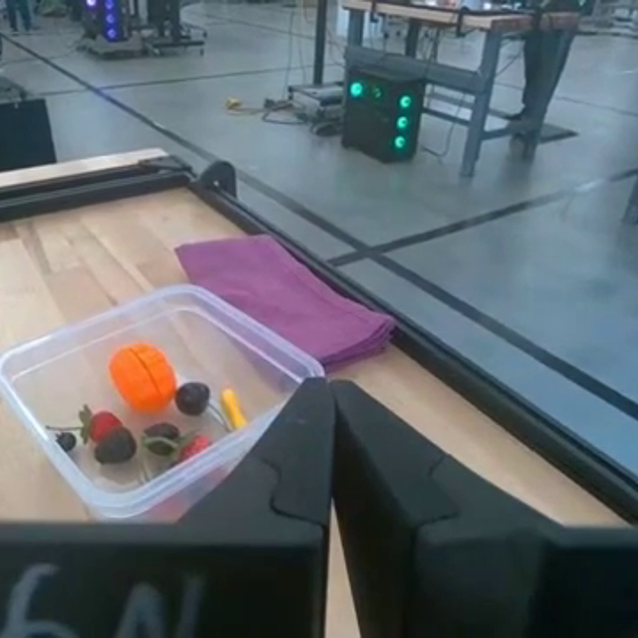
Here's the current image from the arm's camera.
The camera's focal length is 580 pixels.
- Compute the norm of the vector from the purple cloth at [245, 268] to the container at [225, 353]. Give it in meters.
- 0.167 m
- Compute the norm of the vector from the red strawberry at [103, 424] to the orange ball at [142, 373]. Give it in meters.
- 0.044 m
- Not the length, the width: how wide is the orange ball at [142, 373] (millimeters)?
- 40 mm
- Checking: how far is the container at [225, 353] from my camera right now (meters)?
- 0.453 m
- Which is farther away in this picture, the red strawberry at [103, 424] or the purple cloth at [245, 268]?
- the purple cloth
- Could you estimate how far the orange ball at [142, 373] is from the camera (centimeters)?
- 41.2 cm
